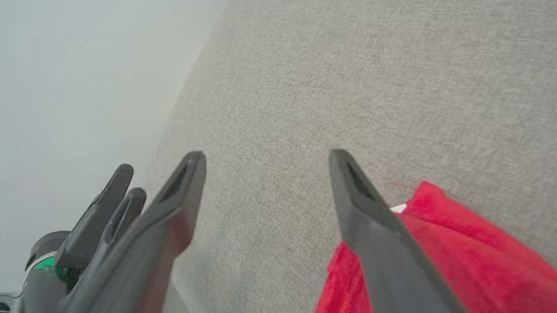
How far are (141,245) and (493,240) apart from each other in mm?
148

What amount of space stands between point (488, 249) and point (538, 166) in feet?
0.19

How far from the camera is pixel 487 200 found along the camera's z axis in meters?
0.17

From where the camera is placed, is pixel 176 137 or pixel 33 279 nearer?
pixel 33 279

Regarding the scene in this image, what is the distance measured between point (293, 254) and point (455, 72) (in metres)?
0.17

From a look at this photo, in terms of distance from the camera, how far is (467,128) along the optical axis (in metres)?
0.19

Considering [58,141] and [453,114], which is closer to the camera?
[453,114]

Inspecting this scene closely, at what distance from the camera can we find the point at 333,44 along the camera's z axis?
27.7 centimetres

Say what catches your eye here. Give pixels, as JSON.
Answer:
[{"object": "garment", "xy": [485, 287]}]

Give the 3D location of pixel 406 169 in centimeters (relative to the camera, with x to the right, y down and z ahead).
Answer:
(8.0, 0.8, 20.4)

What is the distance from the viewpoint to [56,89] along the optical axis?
2.027 feet

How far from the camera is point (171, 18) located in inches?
29.37

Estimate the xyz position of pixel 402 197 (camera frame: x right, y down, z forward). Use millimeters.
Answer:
(76, 25, 200)

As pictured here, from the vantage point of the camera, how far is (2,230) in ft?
1.99

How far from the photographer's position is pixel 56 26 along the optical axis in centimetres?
59.6

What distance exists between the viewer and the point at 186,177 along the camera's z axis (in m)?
0.09

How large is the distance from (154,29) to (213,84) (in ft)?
1.44

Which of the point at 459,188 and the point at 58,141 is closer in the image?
the point at 459,188
